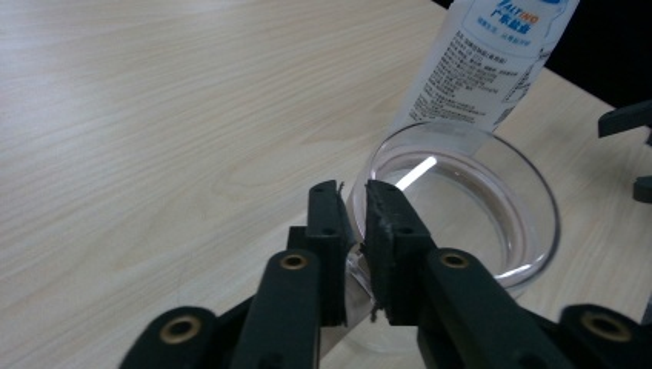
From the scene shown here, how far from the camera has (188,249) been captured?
20.8cm

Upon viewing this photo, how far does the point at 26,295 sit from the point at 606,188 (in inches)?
17.70

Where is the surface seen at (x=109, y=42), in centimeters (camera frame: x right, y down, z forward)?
(-20.7, -13.6, 31.6)

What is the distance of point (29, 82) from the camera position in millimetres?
267

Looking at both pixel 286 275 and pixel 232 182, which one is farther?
pixel 232 182

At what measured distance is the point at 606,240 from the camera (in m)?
0.273

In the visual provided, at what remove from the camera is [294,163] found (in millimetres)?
265

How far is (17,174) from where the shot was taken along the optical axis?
0.218 m

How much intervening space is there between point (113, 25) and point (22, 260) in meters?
0.253

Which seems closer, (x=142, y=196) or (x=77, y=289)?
(x=77, y=289)

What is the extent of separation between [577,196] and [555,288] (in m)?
0.110

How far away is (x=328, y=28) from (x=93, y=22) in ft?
0.816

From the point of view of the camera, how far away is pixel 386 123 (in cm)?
31.5

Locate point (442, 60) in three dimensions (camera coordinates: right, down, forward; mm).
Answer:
(70, -76, 202)

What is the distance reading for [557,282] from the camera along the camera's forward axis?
241 millimetres

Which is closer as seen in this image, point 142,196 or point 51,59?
point 142,196

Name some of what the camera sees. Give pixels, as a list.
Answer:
- glass (531,191)

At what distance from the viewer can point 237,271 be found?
0.674 feet
